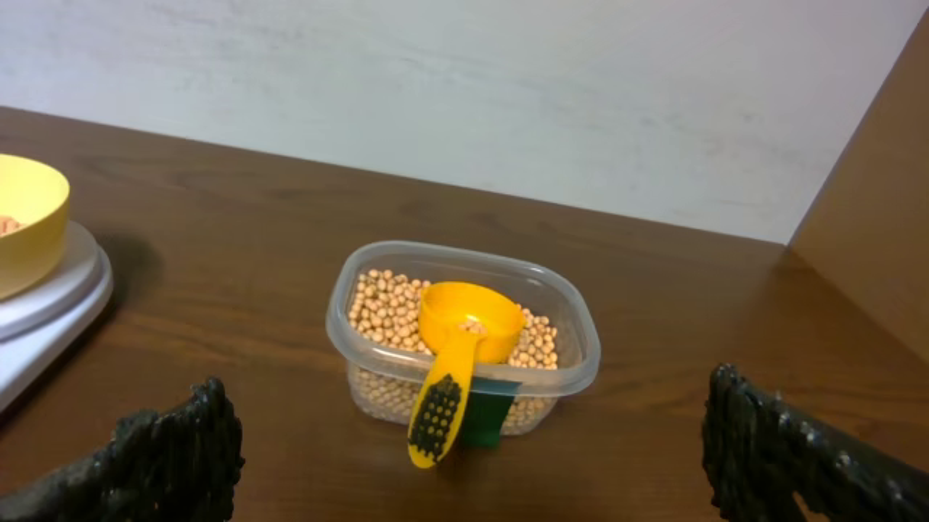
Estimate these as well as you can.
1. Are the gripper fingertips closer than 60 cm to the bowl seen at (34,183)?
yes
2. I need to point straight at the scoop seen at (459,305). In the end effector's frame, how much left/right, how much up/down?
It's 0.2 cm to the left and 8.6 cm down.
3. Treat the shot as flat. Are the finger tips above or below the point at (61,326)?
In the shot, the finger tips are below the point at (61,326).
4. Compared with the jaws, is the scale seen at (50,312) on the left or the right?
Left, no doubt.
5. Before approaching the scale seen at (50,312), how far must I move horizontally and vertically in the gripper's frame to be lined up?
To center the scale seen at (50,312) on the tool axis, the gripper moves 23.6 cm to the left and 6.8 cm down.
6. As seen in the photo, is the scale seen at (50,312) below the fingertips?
No.
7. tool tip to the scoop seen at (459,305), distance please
21.6 cm from the fingertips.
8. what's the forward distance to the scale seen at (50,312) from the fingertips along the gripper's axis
Looks like 15.7 cm.
